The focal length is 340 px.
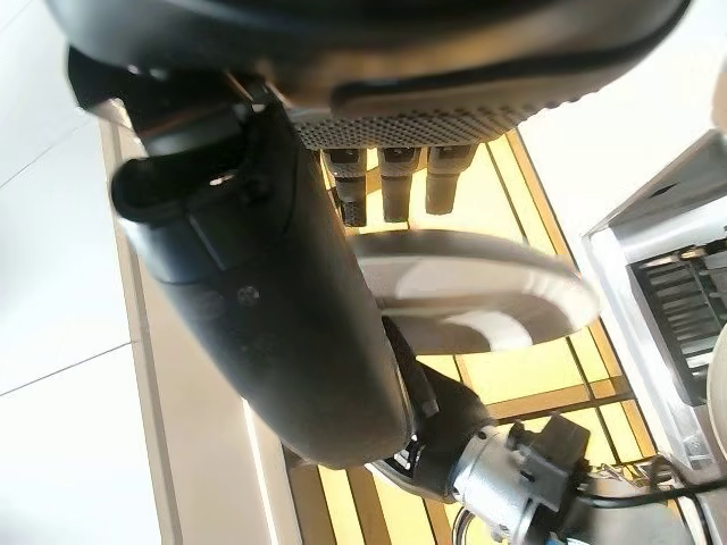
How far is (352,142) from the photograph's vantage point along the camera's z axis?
84 mm

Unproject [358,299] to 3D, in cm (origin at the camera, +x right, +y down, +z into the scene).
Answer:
(-0.1, 0.3, 6.9)

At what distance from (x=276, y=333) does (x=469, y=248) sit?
0.111 metres

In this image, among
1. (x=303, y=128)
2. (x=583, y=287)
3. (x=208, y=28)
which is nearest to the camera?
(x=208, y=28)

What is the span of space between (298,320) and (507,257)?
5.17 inches

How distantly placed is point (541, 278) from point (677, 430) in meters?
0.535

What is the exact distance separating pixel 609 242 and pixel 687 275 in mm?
104

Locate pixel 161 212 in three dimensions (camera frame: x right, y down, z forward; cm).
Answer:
(-2.8, -1.0, 4.9)

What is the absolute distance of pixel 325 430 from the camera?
0.078m

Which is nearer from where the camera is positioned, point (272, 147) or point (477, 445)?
point (272, 147)

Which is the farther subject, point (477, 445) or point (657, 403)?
point (657, 403)

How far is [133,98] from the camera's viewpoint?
4.7 centimetres

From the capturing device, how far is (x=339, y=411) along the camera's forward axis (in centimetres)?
7.5

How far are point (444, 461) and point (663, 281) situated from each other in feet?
1.559

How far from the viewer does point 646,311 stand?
0.521 metres

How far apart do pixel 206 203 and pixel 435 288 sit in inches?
5.51

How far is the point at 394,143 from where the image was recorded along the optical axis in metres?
0.088

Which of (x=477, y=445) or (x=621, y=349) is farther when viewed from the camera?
(x=621, y=349)

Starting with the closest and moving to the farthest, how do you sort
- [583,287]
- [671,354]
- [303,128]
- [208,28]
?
[208,28], [303,128], [583,287], [671,354]

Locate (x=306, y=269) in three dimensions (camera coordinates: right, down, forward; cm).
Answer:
(-0.9, -0.2, 5.8)

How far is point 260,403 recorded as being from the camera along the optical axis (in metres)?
0.072

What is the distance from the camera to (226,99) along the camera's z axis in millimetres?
47

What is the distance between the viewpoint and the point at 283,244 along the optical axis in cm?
5.4
